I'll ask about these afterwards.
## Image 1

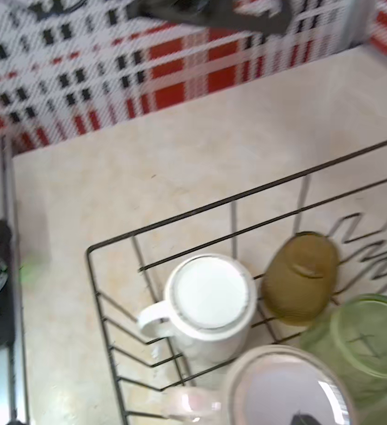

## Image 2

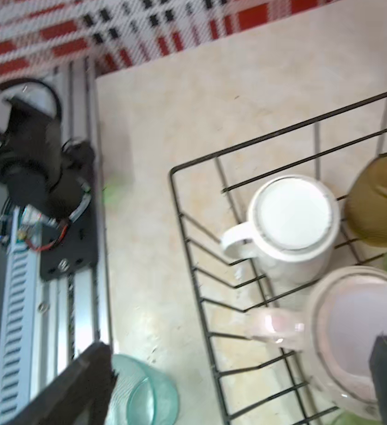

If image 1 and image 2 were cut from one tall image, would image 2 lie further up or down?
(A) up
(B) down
B
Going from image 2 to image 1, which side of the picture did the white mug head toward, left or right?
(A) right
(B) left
B
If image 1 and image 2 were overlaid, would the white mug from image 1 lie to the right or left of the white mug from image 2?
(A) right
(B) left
B
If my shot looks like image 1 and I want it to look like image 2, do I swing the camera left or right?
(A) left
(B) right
A
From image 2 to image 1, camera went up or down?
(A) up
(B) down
A
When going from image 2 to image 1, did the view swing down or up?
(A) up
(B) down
A
